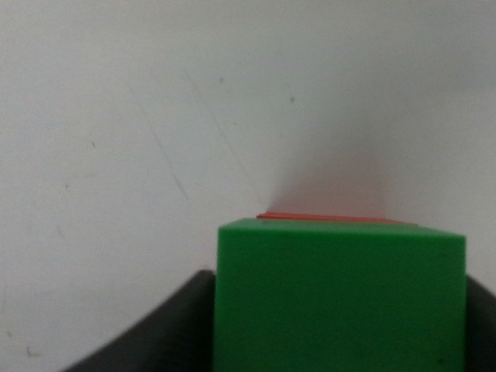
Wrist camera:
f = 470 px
Please give the horizontal and the vertical move that line up the jaws with the green cube. -> 2 mm right and 22 mm up
